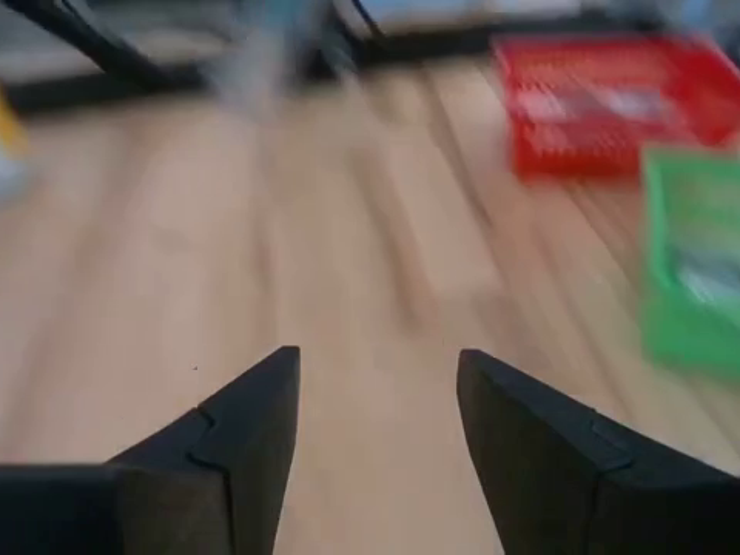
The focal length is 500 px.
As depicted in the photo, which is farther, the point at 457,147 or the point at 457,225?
the point at 457,147

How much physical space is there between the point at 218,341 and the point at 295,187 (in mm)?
144

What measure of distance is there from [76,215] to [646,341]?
1.232 feet

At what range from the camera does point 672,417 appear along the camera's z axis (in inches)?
9.08

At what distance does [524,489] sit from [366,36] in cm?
52.4

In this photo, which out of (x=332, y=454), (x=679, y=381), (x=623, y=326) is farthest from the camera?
(x=623, y=326)

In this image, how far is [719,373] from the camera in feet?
0.804

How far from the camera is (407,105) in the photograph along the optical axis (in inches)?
17.66

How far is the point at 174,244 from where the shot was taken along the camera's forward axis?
0.329 metres

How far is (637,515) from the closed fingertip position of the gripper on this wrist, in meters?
0.061

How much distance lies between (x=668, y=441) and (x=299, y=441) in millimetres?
161

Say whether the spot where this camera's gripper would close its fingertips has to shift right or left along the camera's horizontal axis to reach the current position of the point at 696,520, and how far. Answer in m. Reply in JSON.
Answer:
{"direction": "right", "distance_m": 0.025}

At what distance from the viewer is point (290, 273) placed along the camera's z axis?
305 millimetres

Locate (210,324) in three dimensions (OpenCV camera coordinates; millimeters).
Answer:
(-90, 27, 279)

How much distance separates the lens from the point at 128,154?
0.416 metres

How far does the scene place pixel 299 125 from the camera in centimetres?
43.4

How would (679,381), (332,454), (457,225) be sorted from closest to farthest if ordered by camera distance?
(332,454) < (679,381) < (457,225)

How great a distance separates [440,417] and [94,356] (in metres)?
0.186

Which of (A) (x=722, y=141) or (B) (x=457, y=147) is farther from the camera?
(B) (x=457, y=147)

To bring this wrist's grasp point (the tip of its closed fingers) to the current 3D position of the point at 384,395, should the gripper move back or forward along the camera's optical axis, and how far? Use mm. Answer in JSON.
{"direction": "forward", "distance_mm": 134}

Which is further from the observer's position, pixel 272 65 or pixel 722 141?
pixel 272 65

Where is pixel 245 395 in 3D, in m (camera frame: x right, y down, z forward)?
(-0.020, 0.019, 0.078)

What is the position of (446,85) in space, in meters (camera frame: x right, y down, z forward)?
(0.071, -0.180, 0.474)

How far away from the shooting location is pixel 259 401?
75 mm

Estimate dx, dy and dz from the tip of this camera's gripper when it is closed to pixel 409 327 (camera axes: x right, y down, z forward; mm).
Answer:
(16, 8, 163)

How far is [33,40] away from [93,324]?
48.2 centimetres

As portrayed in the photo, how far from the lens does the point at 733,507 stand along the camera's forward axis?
0.043 meters
